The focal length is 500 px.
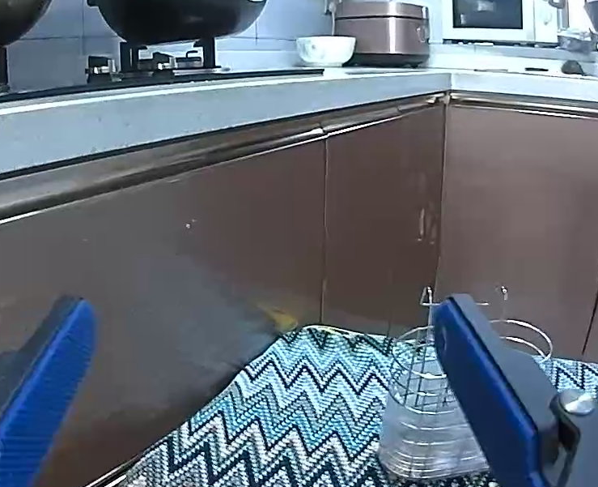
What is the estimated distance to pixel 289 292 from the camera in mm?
685

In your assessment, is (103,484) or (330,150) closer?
(103,484)

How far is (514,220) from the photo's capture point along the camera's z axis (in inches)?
45.62

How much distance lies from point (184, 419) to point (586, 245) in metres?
1.00

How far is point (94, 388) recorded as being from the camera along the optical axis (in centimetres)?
42.6

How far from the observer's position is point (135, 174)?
0.42 metres

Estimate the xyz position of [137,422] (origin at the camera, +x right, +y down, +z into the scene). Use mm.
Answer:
(-165, 194, 485)

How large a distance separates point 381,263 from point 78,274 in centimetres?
66.8

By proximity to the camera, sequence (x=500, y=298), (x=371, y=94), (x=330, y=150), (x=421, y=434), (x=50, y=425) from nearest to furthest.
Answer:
(x=50, y=425) → (x=421, y=434) → (x=330, y=150) → (x=371, y=94) → (x=500, y=298)

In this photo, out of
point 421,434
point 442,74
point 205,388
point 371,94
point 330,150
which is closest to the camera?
point 421,434

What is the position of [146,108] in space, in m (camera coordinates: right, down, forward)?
(-0.132, -0.116, 0.406)

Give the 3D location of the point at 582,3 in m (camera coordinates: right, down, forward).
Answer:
(0.941, -0.728, 1.284)

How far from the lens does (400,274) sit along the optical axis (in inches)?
42.11

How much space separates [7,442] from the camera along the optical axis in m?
0.08

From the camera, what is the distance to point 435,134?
3.671 feet

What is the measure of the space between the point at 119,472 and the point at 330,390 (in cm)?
26.0

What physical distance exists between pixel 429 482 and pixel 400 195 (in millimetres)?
646

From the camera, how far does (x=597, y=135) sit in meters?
0.98

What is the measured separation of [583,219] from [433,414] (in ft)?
2.93

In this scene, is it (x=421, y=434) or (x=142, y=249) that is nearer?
(x=421, y=434)

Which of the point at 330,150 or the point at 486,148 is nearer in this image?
the point at 330,150

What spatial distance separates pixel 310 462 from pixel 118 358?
211 millimetres

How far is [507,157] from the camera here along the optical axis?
1.12 m
